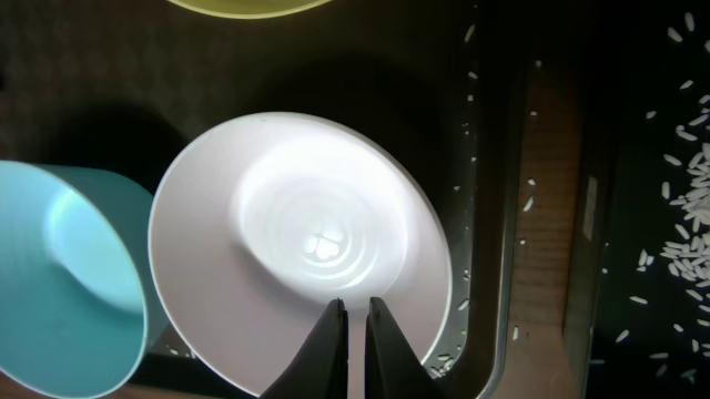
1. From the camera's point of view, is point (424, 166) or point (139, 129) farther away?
Point (139, 129), by depth.
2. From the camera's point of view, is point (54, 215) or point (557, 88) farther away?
Point (54, 215), by depth.
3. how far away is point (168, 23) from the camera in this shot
0.170 m from the camera.
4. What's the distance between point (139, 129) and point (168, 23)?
0.055 m
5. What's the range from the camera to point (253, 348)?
It's roughly 0.168 m from the lens.
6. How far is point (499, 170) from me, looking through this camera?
About 0.154 m from the camera.
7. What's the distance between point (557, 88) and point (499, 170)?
Just about 0.039 m.
